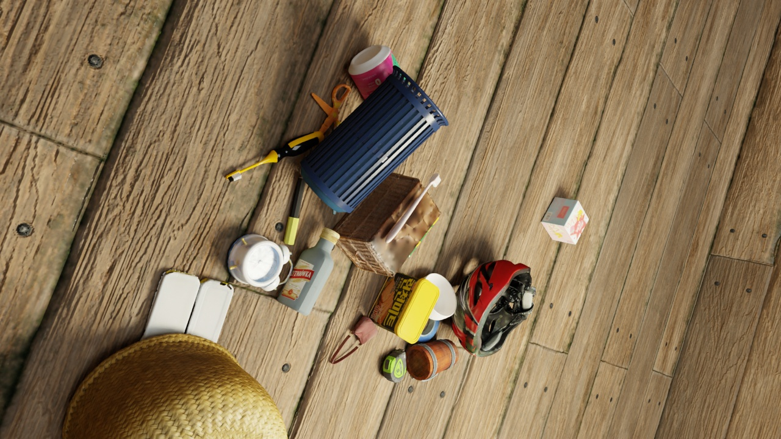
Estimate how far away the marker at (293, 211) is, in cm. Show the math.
Opposite edges: (302, 178), (287, 245)
Physical span parallel to the image plane ≈ 12.5 cm
Apparent span = √((302 - 287)² + (245 - 178)²) = 69 px
Focal length ≈ 560 px
Depth = focal length · physical span / apparent span = 560 · 12.5 / 69 = 101.4 cm
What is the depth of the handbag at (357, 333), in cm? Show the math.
Opposite edges: (370, 318), (333, 364)
Physical span parallel to the image plane ≈ 12.3 cm
Apparent span = √((370 - 333)² + (364 - 318)²) = 59 px
Depth = focal length · physical span / apparent span = 560 · 12.3 / 59 = 116.7 cm
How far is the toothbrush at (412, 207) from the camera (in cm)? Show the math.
Opposite edges: (439, 175), (386, 242)
Physical span parallel to the image plane ≈ 16.4 cm
Apparent span = √((439 - 386)² + (242 - 175)²) = 85 px
Depth = focal length · physical span / apparent span = 560 · 16.4 / 85 = 108.0 cm
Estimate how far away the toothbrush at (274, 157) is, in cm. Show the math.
Opposite edges: (225, 176), (323, 135)
Physical span parallel to the image plane ≈ 18.7 cm
Apparent span = √((323 - 225)² + (176 - 135)²) = 106 px
Depth = focal length · physical span / apparent span = 560 · 18.7 / 106 = 98.8 cm
